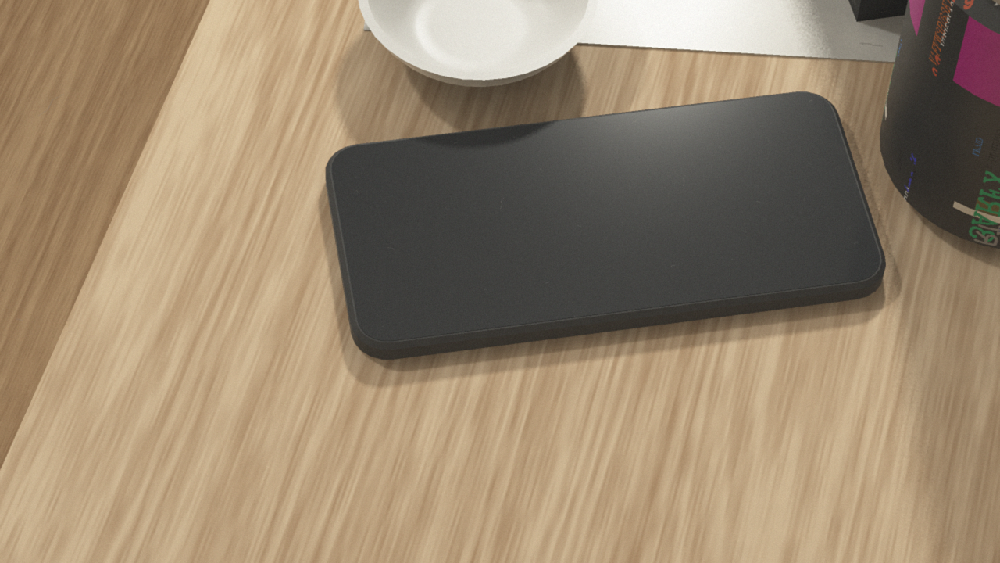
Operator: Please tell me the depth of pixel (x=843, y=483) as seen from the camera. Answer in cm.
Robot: 72.8 cm or so.
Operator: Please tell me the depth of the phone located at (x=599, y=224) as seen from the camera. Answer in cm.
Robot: 77.0 cm or so.
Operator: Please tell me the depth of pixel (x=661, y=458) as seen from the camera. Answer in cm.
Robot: 73.1 cm or so.
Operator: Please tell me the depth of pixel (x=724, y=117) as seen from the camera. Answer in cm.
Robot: 79.6 cm or so.
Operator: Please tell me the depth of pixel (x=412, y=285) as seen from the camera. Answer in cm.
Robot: 75.5 cm or so.
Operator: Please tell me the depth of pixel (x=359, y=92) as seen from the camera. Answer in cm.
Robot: 80.9 cm or so.
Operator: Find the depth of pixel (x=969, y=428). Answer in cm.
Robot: About 74.0 cm.
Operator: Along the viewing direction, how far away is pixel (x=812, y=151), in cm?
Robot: Depth: 78.9 cm.
